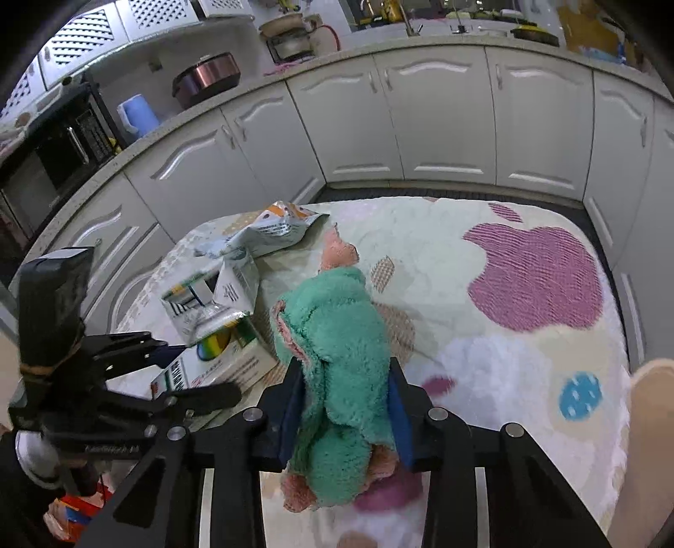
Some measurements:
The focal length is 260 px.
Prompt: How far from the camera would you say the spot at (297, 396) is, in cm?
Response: 9.3 cm

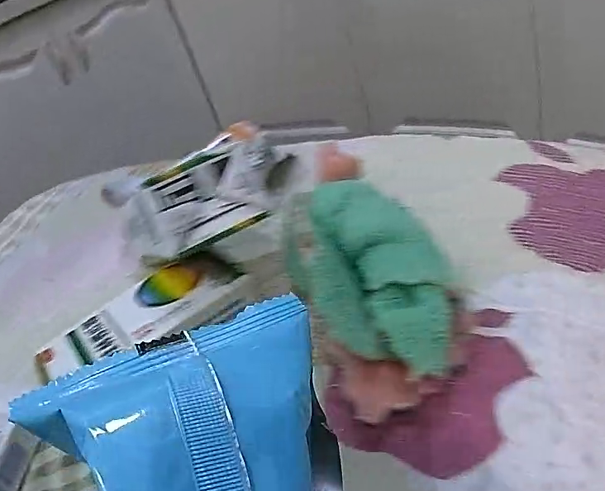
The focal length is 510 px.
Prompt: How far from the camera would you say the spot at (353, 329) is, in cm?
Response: 18.7 cm

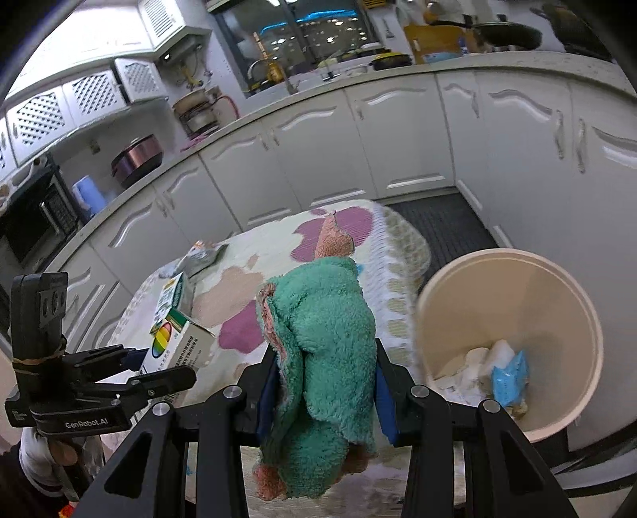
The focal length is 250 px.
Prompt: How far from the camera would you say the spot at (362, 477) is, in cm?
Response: 12.7 cm

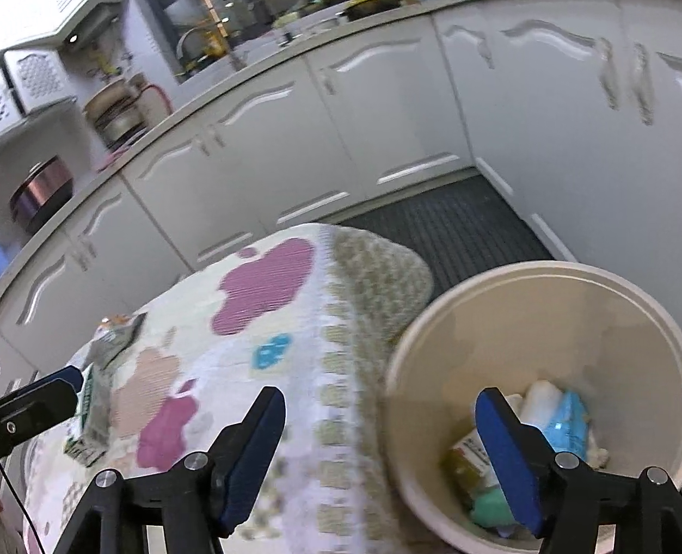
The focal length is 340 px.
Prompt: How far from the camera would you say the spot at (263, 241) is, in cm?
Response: 39.4 cm

